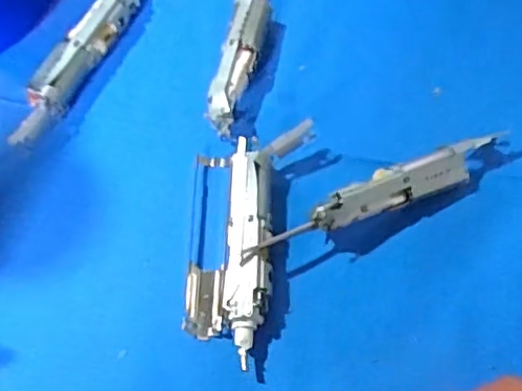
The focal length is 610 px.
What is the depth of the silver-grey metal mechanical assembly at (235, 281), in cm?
29.1
